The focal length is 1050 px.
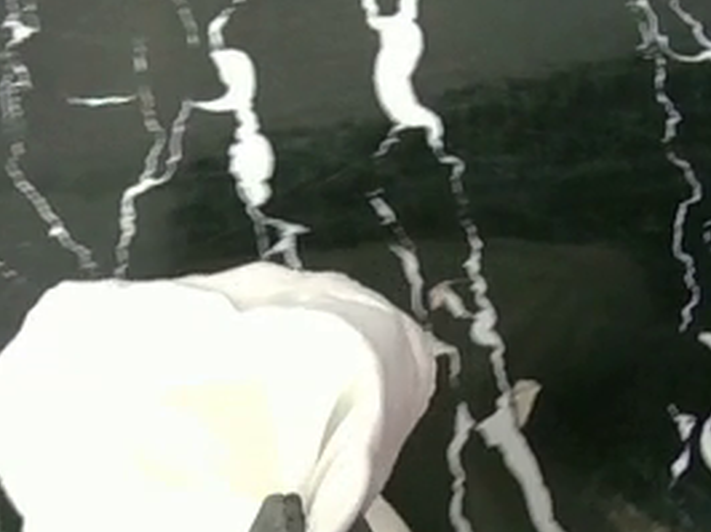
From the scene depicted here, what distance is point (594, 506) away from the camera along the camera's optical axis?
0.172 m

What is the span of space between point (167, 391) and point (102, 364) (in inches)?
0.51

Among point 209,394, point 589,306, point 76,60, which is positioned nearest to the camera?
point 209,394

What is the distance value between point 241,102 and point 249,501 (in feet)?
0.265

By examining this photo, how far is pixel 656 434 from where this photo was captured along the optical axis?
0.166 metres

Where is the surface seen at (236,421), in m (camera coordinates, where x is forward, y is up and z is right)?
(0.145, -0.022, -0.017)

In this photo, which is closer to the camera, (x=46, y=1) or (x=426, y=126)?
(x=426, y=126)

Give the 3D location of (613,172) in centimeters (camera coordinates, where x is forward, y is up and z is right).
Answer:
(16.6, 1.4, 4.0)

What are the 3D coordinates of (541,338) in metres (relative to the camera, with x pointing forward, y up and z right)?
(0.174, -0.012, 0.031)

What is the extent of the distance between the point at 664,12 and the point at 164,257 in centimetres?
10.3

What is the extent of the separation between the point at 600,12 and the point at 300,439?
0.263 feet

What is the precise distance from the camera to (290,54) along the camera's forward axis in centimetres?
19.2

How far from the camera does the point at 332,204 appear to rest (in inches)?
7.49

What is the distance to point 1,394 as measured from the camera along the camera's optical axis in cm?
16.7

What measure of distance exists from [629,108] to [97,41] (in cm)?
10.7

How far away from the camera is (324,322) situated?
137 mm

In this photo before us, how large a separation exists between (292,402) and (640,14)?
7.9 centimetres

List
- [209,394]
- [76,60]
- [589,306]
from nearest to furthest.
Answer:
[209,394] → [589,306] → [76,60]

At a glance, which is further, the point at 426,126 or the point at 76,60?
the point at 76,60

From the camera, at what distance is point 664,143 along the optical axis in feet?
0.532

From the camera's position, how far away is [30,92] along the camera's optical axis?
0.729 feet

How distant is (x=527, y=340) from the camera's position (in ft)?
0.574

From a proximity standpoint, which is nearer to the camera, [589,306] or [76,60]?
[589,306]
